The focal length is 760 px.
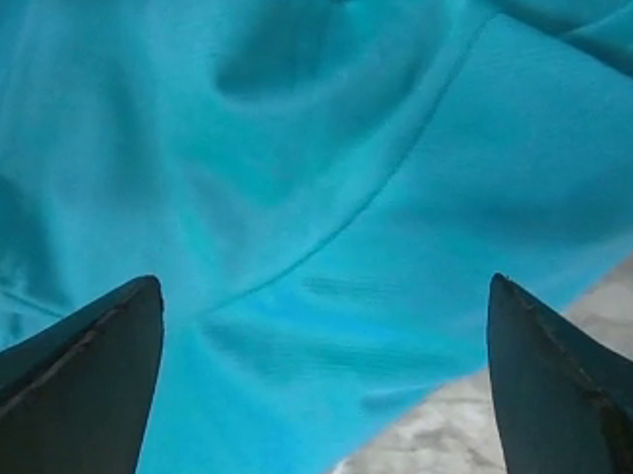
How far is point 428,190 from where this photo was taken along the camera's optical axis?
184 mm

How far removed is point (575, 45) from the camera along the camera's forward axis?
162mm

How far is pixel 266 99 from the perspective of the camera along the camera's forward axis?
18.5cm

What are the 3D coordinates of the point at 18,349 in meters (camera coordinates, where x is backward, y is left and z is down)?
(-0.108, 0.041, 0.016)

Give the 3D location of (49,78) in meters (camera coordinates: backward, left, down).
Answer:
(-0.223, 0.078, -0.047)

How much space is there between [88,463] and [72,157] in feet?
0.444

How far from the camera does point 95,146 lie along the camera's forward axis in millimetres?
225

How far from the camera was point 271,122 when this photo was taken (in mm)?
188

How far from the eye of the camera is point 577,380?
0.302 ft

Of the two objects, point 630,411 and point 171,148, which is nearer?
point 630,411

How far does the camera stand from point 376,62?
0.593 feet

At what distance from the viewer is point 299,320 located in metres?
0.219

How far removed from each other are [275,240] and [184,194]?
0.031m

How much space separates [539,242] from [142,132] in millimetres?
113

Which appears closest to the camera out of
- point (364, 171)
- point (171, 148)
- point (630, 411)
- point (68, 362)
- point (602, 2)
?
point (630, 411)

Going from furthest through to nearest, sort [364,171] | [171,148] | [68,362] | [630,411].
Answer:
1. [171,148]
2. [364,171]
3. [68,362]
4. [630,411]

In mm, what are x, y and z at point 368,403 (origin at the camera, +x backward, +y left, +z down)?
(-225, -15, 48)

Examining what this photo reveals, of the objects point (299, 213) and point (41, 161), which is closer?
point (299, 213)

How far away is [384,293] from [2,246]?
116 millimetres

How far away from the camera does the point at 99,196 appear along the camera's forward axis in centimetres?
23.0

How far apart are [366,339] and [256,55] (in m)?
0.082

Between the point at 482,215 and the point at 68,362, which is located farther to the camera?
the point at 482,215

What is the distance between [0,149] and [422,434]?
0.500 feet
